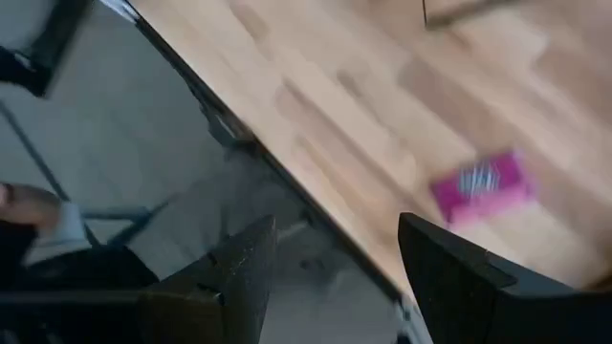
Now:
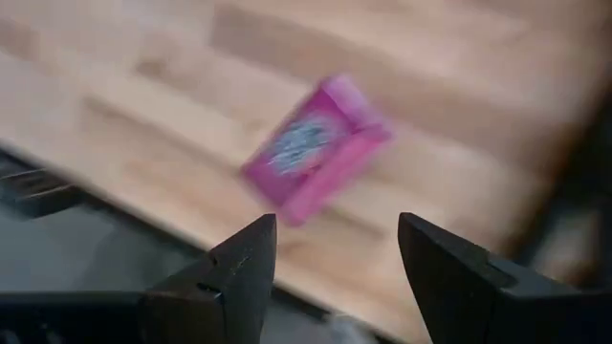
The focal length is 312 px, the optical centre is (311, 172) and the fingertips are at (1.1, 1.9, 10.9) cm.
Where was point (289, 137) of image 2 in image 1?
[472, 175]
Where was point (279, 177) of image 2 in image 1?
[457, 194]
